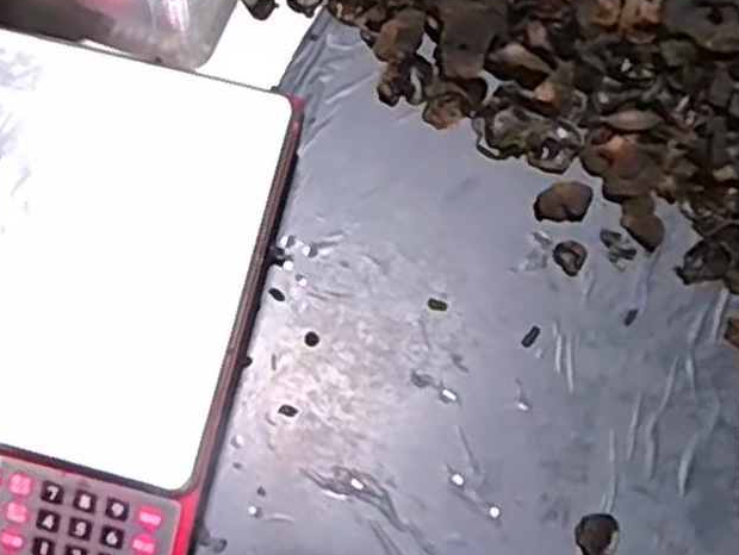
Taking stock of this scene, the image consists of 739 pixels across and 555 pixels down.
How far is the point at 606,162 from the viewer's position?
0.611 m

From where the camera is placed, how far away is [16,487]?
19.68 inches

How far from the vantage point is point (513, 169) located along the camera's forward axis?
24.06 inches

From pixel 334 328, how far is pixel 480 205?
12.6 cm

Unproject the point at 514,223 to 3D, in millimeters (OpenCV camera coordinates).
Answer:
(94, -38, 608)

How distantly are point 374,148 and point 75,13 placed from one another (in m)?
0.266

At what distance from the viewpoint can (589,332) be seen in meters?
0.604

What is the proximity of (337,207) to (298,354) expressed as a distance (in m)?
0.100

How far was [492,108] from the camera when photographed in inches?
24.08

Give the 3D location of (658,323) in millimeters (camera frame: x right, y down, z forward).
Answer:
(185, 27, 609)

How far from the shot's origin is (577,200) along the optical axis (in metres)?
0.609

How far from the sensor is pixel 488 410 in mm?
591

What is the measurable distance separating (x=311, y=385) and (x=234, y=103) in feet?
0.621

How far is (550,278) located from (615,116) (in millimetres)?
120

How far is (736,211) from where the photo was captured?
1.962ft

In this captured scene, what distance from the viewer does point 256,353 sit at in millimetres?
588

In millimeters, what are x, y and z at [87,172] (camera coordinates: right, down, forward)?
(-154, -58, 488)
